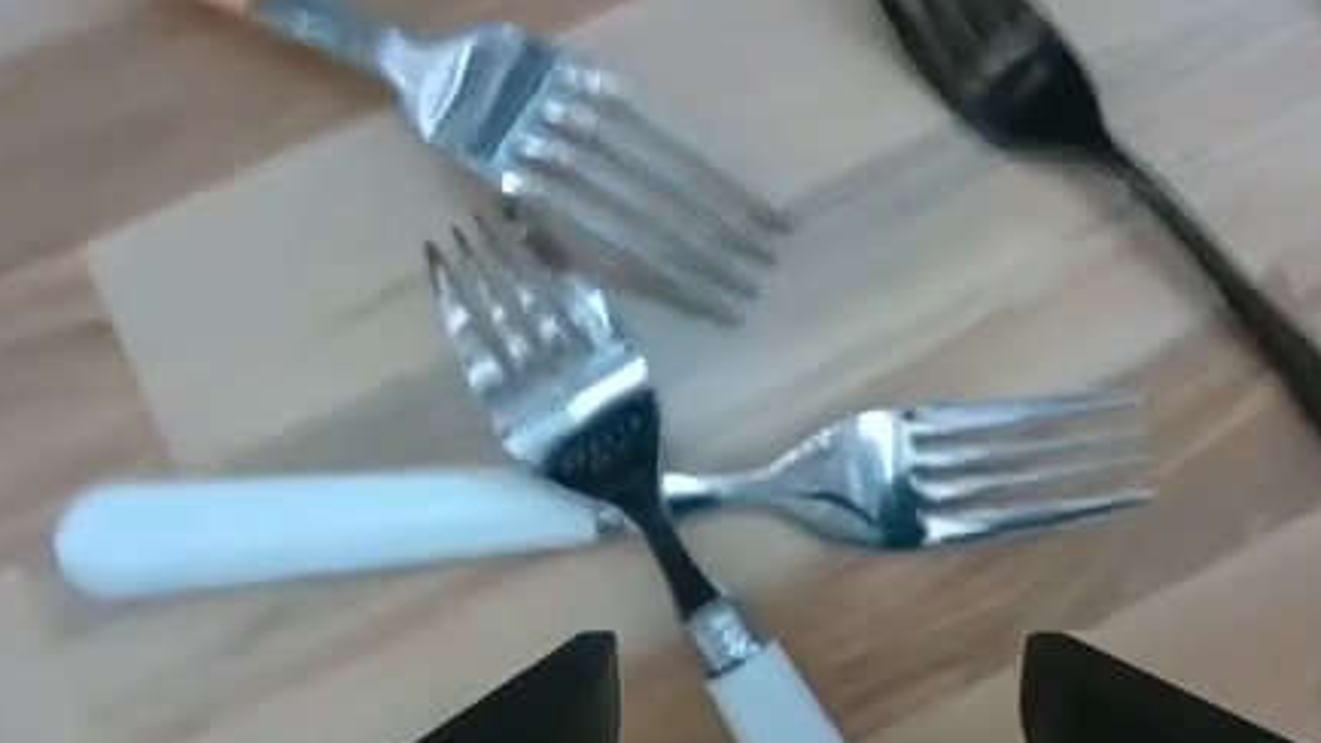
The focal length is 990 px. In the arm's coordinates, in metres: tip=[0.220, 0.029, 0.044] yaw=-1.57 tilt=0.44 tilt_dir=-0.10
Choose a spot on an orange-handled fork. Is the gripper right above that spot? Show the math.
Orange-handled fork: at (558, 132)
Spot straight below the gripper: (783, 652)
Gap right in the image ≈ -0.037 m
Gap up in the image ≈ 0.085 m
Image right, in the arm's axes = (cos(yaw), sin(yaw)) = (cos(-1.57), sin(-1.57)) = (0.001, -1.000)
Image up, in the arm's axes = (-sin(yaw), cos(yaw)) = (1.000, 0.001)
Move = gap right · image right + gap up · image up = -0.037 · (0.001, -1.000) + 0.085 · (1.000, 0.001) = (0.085, 0.037) m
Target = tip + move = (0.220, 0.029) + (0.085, 0.037) = (0.305, 0.066) m
Length of the move = √(0.085² + 0.037²) = 0.093 m
Lined up (within 0.02 m)? 0.093 ≥ 0.02, so no
